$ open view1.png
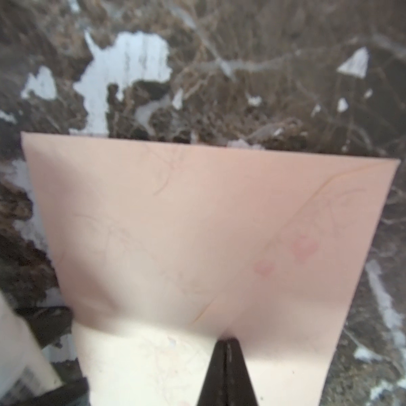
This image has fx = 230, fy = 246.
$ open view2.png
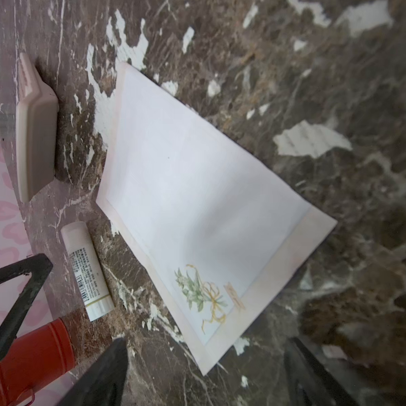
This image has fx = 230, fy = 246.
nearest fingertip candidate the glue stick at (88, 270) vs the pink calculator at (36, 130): The glue stick.
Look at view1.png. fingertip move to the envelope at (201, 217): Left by 0.3 in / up by 2.0 in / forward by 0.1 in.
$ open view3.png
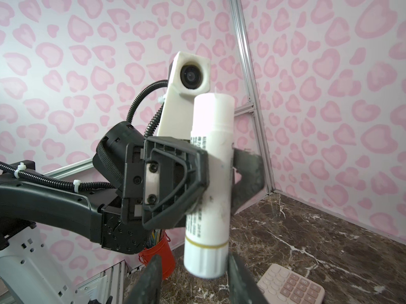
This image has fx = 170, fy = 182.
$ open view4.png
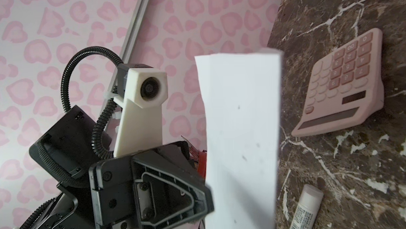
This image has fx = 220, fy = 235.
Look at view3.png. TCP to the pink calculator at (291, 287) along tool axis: 6.1 in.
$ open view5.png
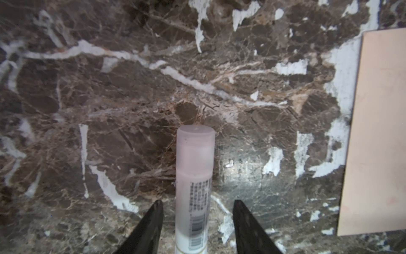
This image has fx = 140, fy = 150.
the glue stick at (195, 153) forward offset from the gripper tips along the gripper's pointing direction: 0.3 in.
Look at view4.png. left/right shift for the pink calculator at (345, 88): Right by 7.8 in.
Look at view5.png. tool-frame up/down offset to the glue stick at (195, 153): Up by 1.4 in.
